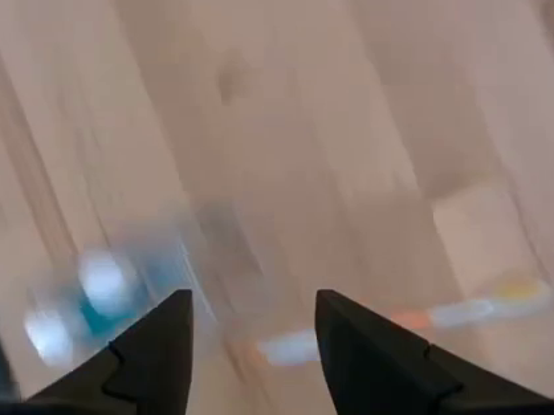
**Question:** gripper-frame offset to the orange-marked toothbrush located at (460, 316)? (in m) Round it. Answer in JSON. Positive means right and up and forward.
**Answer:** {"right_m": 0.14, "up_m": -0.08, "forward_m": 0.14}

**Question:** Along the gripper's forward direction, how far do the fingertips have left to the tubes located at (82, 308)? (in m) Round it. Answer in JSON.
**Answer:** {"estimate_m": 0.18}

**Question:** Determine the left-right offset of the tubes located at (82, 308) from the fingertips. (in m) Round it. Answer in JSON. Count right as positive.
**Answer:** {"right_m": -0.11}

